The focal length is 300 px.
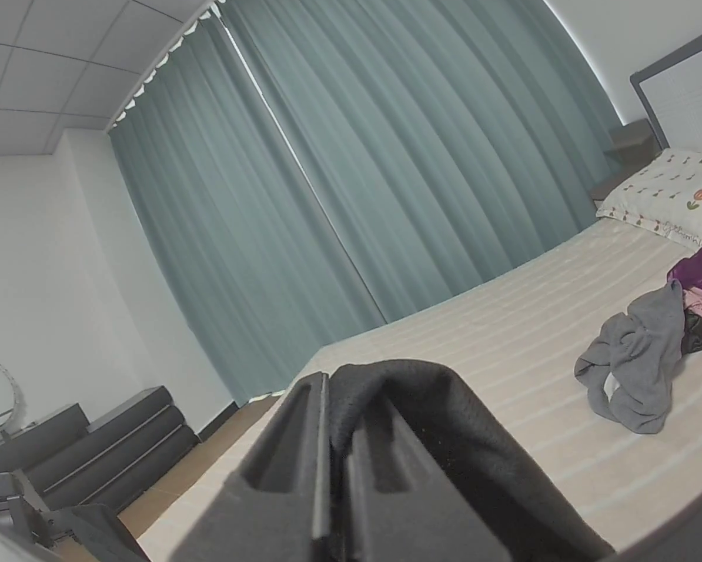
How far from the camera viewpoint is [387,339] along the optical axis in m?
1.348

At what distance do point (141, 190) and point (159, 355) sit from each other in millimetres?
1412

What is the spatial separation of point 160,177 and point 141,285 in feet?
2.985

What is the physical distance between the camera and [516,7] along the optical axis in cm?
109.3

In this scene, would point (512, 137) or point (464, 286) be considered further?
point (464, 286)

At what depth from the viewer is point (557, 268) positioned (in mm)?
1011

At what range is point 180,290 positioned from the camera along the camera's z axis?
237.8 centimetres

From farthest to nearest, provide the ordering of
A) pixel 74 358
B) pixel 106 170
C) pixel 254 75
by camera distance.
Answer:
1. pixel 106 170
2. pixel 74 358
3. pixel 254 75

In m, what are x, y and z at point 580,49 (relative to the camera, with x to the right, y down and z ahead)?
(1.234, -1.110, 1.065)

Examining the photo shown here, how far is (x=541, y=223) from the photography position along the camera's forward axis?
56.61 inches

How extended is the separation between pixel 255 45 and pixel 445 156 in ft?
4.682

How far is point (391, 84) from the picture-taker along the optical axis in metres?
1.420

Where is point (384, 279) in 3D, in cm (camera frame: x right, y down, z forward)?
(19.7, -0.4, 178.3)

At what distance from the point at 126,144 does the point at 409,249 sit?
262.7 centimetres

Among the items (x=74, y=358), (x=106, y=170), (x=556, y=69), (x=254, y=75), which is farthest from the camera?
(x=106, y=170)

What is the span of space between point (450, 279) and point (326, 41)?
5.108 feet

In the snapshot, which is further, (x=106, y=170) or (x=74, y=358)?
(x=106, y=170)

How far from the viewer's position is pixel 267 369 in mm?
2309

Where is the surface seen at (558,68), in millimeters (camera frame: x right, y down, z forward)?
(1111, -1026, 1156)

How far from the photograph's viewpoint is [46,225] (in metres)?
1.784

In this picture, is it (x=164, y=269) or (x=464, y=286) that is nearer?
(x=464, y=286)

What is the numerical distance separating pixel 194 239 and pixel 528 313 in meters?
2.192

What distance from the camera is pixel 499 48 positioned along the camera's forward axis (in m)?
1.206
